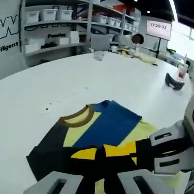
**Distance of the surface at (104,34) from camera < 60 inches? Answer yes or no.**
No

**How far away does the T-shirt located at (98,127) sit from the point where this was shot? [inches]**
About 13.2 inches

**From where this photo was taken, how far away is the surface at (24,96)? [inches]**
About 17.1 inches

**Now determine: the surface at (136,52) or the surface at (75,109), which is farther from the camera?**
The surface at (136,52)

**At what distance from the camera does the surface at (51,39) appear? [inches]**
About 84.6 inches

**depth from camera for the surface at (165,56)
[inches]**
About 95.4 inches

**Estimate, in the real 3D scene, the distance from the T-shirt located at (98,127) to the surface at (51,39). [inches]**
About 104.3 inches

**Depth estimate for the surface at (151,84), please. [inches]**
About 25.5 inches

